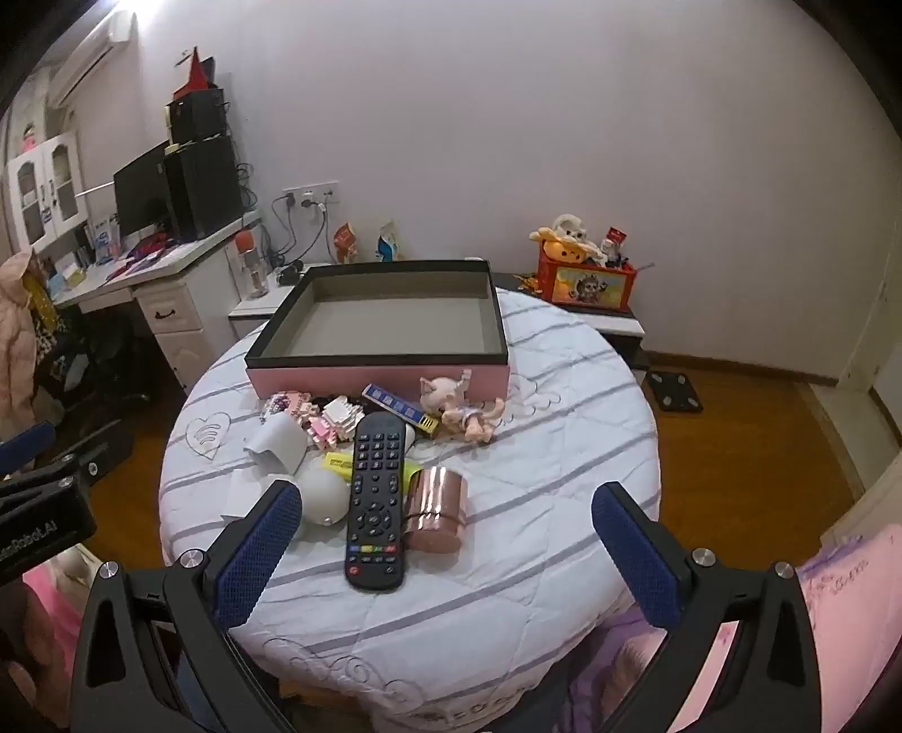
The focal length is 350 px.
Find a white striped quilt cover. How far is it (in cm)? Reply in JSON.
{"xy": [553, 429], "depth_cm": 32.3}
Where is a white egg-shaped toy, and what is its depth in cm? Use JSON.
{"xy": [325, 497], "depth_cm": 24.1}
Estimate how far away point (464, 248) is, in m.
1.262
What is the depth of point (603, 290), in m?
1.059
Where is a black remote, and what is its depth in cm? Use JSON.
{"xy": [376, 497], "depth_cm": 25.4}
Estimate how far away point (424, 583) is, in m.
0.218
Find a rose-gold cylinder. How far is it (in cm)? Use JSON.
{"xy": [437, 508], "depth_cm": 23.1}
